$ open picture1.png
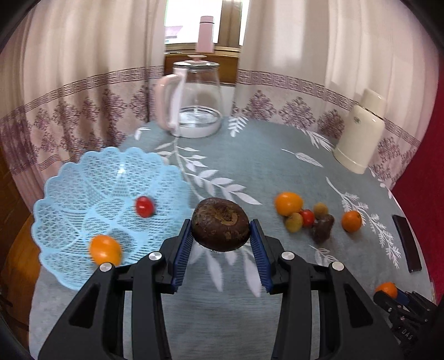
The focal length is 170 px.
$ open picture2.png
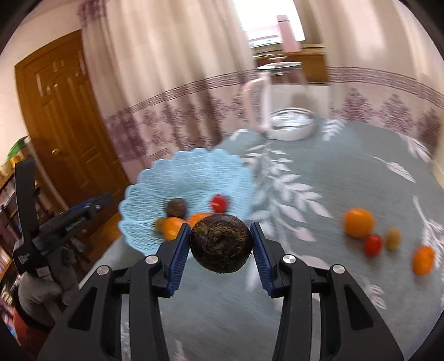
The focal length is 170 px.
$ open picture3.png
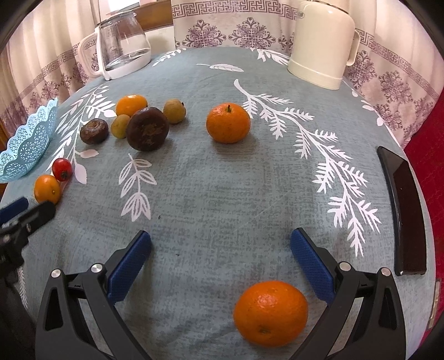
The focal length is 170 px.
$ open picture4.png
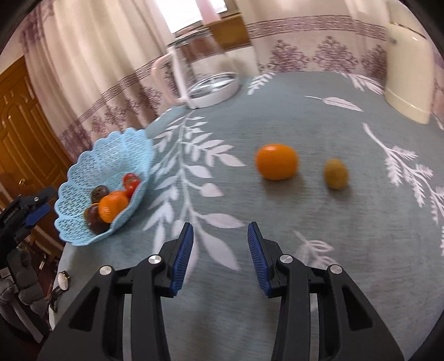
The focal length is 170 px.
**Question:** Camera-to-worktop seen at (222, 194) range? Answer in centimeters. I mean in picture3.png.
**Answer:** 12.6 cm

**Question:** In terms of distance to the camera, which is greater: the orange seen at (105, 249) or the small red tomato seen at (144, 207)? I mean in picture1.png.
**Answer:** The small red tomato

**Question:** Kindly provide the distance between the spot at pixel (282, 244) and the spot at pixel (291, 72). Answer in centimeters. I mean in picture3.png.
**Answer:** 34.0 cm

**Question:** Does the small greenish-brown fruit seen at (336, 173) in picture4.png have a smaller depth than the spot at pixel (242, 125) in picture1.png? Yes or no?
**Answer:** Yes

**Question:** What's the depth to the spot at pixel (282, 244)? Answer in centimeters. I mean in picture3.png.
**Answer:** 10.3 cm

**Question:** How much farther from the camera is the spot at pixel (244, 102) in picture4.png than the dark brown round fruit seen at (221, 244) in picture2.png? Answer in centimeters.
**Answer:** 21.9 cm

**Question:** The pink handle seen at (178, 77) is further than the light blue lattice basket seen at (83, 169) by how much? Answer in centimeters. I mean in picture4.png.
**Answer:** 7.6 cm

